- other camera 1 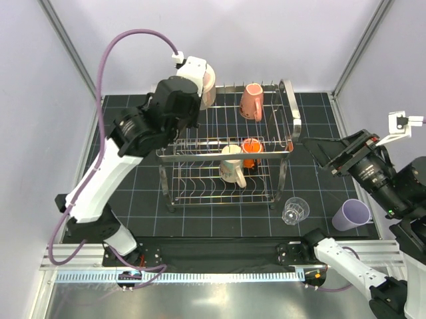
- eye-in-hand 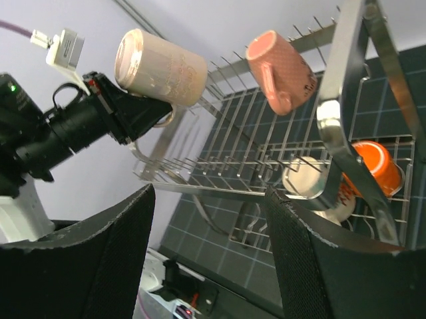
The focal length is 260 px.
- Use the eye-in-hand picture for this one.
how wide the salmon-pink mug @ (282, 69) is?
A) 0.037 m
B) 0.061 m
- B) 0.061 m
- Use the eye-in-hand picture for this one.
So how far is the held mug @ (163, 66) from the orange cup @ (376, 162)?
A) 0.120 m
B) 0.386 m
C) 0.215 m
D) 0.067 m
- B) 0.386 m
